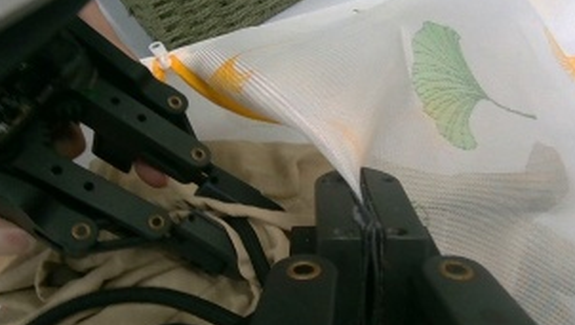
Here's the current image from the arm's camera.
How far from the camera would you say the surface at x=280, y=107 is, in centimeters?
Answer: 15.1 centimeters from the camera.
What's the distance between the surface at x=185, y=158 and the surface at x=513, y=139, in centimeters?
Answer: Somewhere around 19.5 centimeters.
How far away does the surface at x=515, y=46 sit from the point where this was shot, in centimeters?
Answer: Maybe 27.4 centimeters.
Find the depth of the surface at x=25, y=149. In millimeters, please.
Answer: 127 millimeters from the camera.
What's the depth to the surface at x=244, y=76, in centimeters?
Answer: 17.0 centimeters.
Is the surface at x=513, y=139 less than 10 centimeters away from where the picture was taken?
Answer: No.
